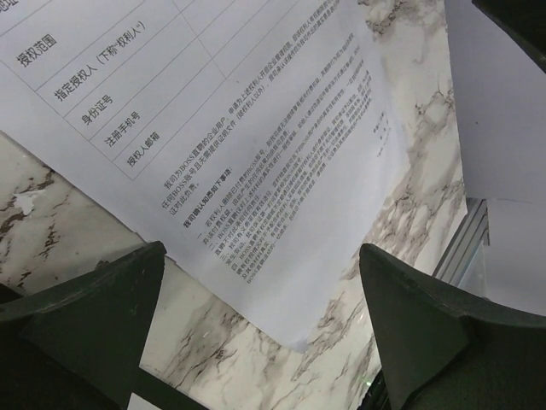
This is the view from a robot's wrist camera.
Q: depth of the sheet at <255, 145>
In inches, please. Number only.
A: 7.2
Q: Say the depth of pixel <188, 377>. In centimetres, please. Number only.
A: 17.4
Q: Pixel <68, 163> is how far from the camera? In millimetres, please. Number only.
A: 122
